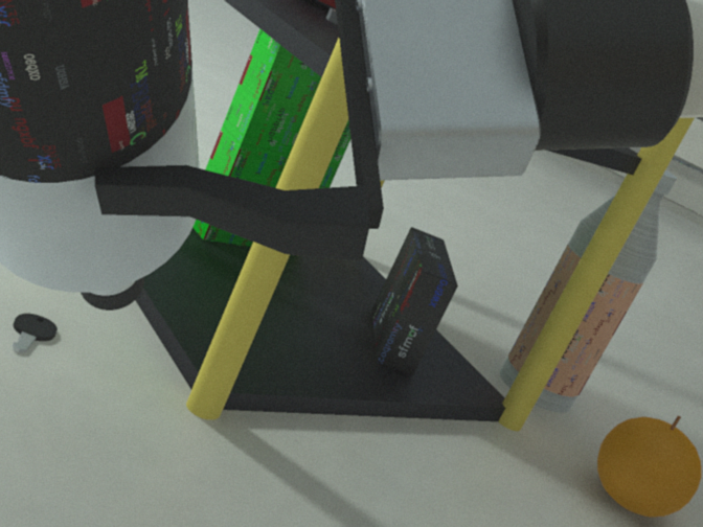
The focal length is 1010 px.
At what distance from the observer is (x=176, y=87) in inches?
12.39

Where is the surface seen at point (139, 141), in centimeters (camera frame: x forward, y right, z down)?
(31.4, -6.6, -3.8)

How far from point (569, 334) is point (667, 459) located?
0.102 metres

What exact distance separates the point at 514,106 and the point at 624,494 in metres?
0.398

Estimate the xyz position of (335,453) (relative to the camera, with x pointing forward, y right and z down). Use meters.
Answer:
(0.581, -0.009, 0.109)

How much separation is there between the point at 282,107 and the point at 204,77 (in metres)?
0.563

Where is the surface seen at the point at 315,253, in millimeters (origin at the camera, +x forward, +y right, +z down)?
(319, -11, -3)

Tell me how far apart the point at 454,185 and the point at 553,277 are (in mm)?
548

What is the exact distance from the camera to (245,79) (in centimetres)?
73.2

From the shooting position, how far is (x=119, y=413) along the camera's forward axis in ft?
1.731

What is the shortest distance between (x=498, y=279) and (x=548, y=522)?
423mm

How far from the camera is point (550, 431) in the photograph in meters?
0.732

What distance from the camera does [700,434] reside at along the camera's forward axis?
2.795 ft

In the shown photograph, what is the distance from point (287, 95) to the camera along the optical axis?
0.726 m

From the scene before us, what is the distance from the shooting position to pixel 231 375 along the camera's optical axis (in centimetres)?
54.9

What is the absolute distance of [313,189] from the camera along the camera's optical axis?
308 mm

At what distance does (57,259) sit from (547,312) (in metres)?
0.469

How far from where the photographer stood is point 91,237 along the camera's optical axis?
1.135 feet
